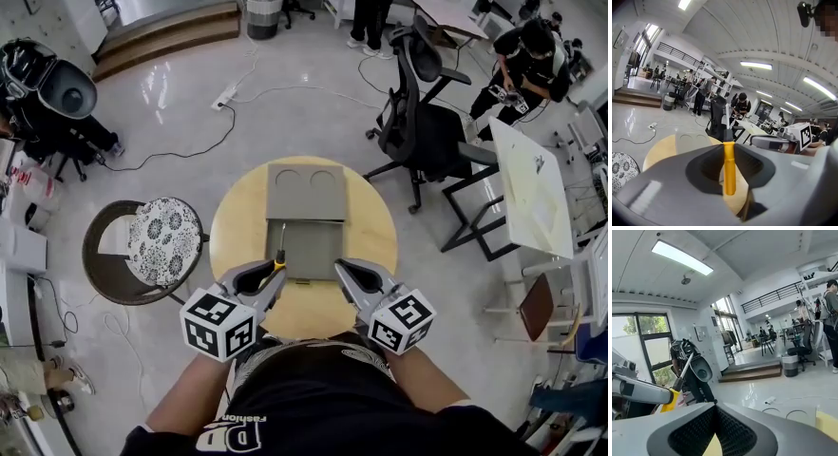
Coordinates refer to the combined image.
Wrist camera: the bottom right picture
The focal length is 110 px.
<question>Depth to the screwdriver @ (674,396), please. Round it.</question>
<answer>Roughly 0.15 metres</answer>
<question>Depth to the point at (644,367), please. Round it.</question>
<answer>Roughly 2.15 metres</answer>
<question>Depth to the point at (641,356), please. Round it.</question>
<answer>Roughly 2.16 metres</answer>
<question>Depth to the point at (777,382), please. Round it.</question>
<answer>Roughly 2.06 metres</answer>
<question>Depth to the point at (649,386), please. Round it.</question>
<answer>Roughly 0.13 metres</answer>
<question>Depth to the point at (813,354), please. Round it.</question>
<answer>Roughly 2.29 metres</answer>
